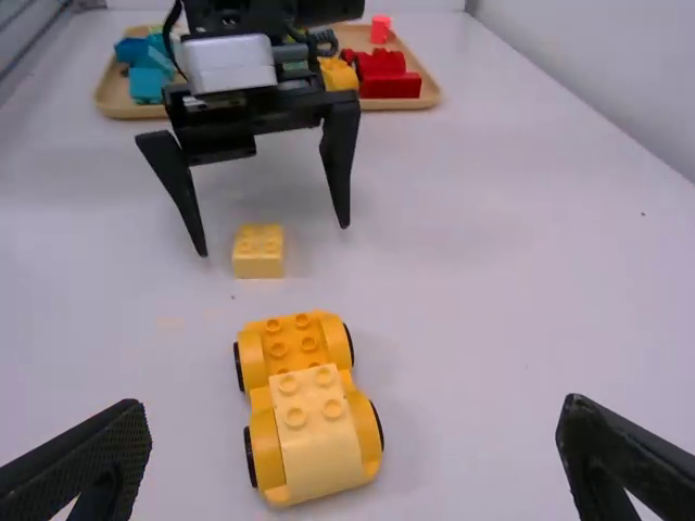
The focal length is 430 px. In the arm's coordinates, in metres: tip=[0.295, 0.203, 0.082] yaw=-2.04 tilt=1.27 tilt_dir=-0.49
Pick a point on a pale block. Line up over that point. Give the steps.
Pale block: pixel (317, 429)
Spot straight below the gripper: below the picture
Gap right in the picture ~ -0.009 m
Gap up in the picture ~ 0.037 m
Picture right, in the arm's axes = (cos(yaw), sin(yaw)) = (cos(-2.04), sin(-2.04)) = (-0.452, -0.892)
Picture up, in the arm's axes = (-sin(yaw), cos(yaw)) = (0.892, -0.452)
Move = gap right * picture right + gap up * picture up = -0.009 * (-0.452, -0.892) + 0.037 * (0.892, -0.452) = (0.037, -0.009) m
New position = tip + move = (0.295, 0.203) + (0.037, -0.009) = (0.332, 0.194) m
Length of the move = sqrt(0.037**2 + (-0.009)**2) = 0.038 m
Lined up to begin with (within 0.02 m)? 0.038 >= 0.02, so no
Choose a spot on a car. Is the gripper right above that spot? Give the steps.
Car: pixel (285, 350)
Spot straight below the gripper: below the picture
Gap right in the picture ~ -0.028 m
Gap up in the picture ~ 0.087 m
Picture right, in the arm's axes = (cos(yaw), sin(yaw)) = (cos(-2.04), sin(-2.04)) = (-0.452, -0.892)
Picture up, in the arm's axes = (-sin(yaw), cos(yaw)) = (0.892, -0.452)
Move = gap right * picture right + gap up * picture up = -0.028 * (-0.452, -0.892) + 0.087 * (0.892, -0.452) = (0.090, -0.014) m
New position = tip + move = (0.295, 0.203) + (0.090, -0.014) = (0.385, 0.189) m
Length of the move = sqrt(0.090**2 + (-0.014)**2) = 0.091 m
Lined up (within 0.02 m)? 0.091 >= 0.02, so no
